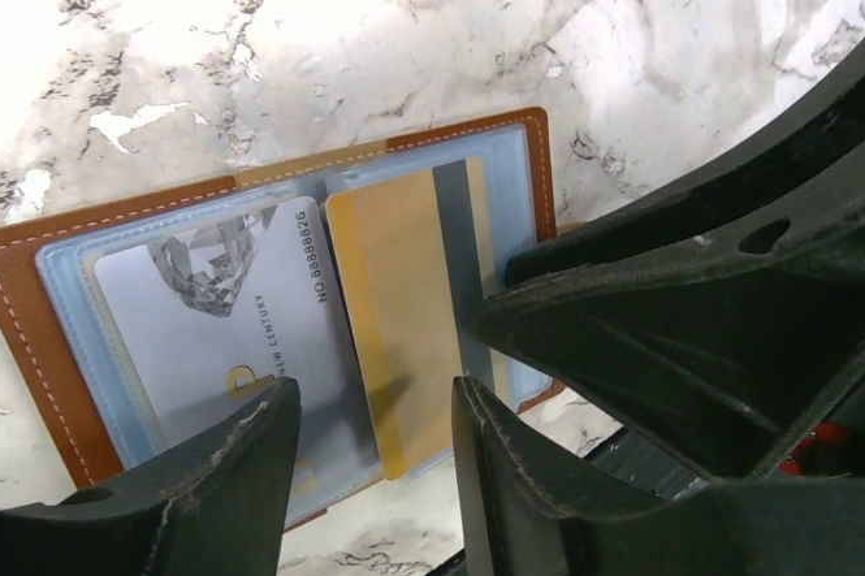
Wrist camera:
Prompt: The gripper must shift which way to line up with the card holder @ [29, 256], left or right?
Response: left

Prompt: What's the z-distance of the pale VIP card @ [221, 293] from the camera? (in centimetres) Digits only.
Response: 14

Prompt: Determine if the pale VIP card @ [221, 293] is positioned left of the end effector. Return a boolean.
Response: true

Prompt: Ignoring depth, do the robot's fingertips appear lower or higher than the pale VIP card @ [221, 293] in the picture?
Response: lower

